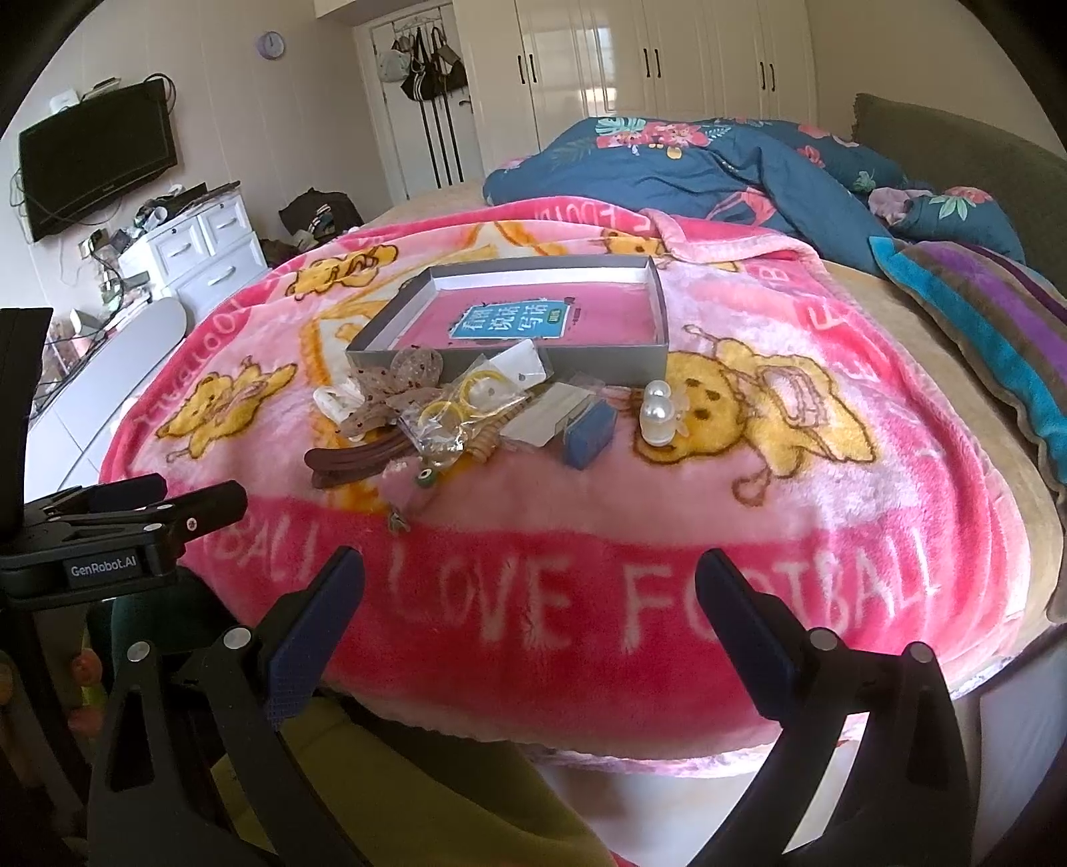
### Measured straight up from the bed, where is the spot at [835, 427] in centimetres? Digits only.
0.0

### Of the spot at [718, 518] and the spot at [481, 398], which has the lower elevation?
spot at [718, 518]

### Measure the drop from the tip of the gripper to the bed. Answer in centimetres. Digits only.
9.3

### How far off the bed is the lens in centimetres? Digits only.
21.0

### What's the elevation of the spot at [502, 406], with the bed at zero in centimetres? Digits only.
1.8

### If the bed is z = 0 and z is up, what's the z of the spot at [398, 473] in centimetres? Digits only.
2.6

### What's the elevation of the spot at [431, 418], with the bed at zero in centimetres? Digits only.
2.3

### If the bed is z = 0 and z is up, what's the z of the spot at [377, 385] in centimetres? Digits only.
2.3

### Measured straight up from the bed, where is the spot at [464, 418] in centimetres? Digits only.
1.9

